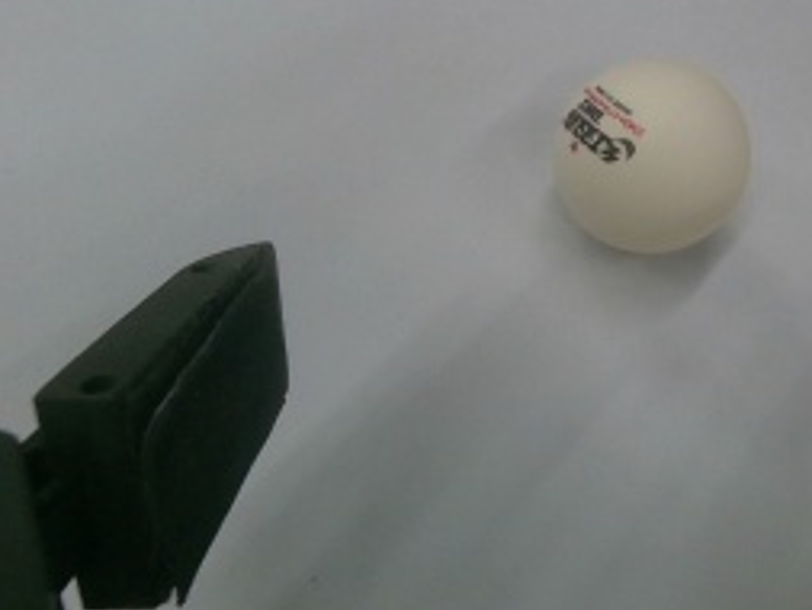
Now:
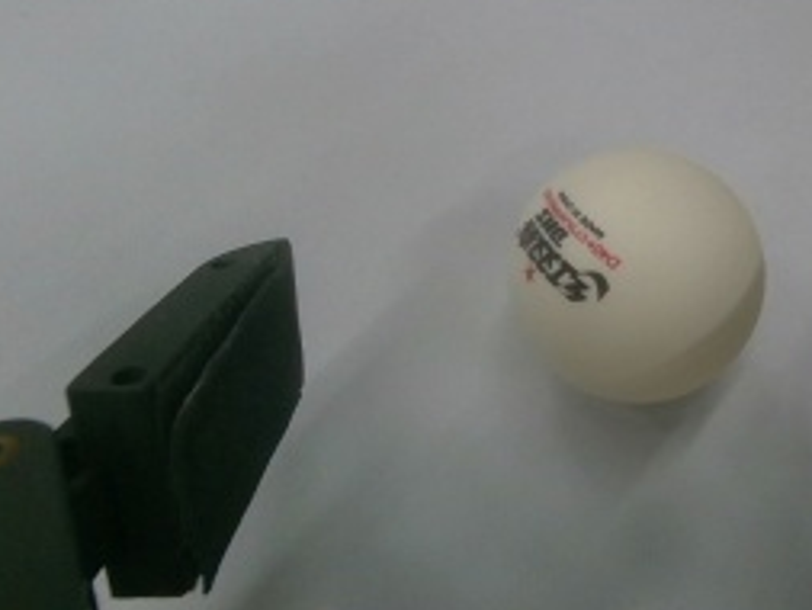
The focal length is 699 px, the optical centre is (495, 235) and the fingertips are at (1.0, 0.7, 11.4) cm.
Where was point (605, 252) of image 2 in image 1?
[632, 124]
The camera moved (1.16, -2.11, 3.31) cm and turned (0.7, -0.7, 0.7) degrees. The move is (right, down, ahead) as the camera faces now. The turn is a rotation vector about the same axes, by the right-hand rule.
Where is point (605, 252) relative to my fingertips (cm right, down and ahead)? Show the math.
In image 1: (632, 124)
Lens distortion: small
Corrected for the turn = (632, 124) rotated by (-0.7, 0.7, -0.7) degrees = (639, 131)
Disparity in y = 131 − 252 = -121 px
Pixels from centre = 131 − 235 = -104 px
Depth = (focal length × move down − pixels from centre × move ahead) ÷ disparity = (699 × (-2.11) − (-104) × 3.31) ÷ (-121) = (-1474.89 − (-344.24)) ÷ (-121) = -1130.65 ÷ (-121) = 9.3 cm
Right of the camera = (x − centre x) × depth ÷ focal length = (605 − 495) × 9.3 ÷ 699 = 1.5 cm
Down from the camera = (y − centre y) × depth ÷ focal length = (252 − 235) × 9.3 ÷ 699 = 0.2 cm
From the fingertips = (right, down, depth) − fingertips = (1.5, 0.2, 9.3) − (1.0, 0.7, 11.4) = (0.5, -0.5, -2.1) cm
Is that point where the fingertips would close? maybe
